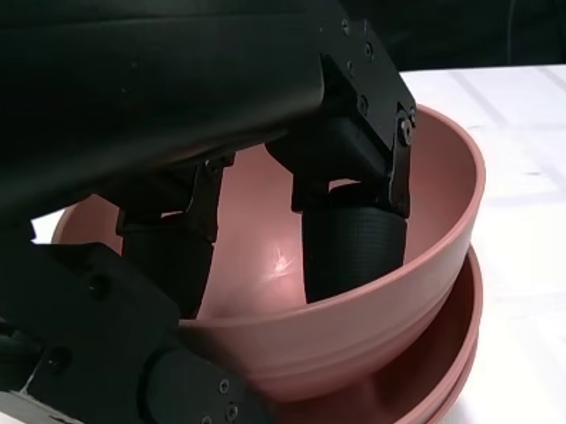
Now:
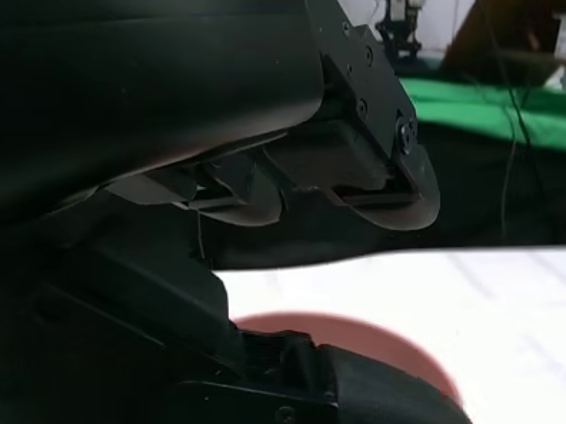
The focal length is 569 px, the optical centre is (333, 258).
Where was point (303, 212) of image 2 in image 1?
hidden
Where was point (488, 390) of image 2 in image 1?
[498, 215]
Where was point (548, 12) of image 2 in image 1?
out of view
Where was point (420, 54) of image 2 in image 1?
out of view
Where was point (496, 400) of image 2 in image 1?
[507, 225]
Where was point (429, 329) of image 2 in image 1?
hidden
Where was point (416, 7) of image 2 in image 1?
out of view
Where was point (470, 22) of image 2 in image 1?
out of view
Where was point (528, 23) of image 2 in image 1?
out of view
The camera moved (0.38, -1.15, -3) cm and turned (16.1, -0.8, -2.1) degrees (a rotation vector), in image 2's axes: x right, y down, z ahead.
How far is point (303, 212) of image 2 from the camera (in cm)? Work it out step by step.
Same point in image 1: hidden, so can't triangulate
Estimated depth ≈ 82.8 cm
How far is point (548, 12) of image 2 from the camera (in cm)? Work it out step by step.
Same point in image 1: out of view, so can't triangulate
Estimated depth ≈ 97.1 cm
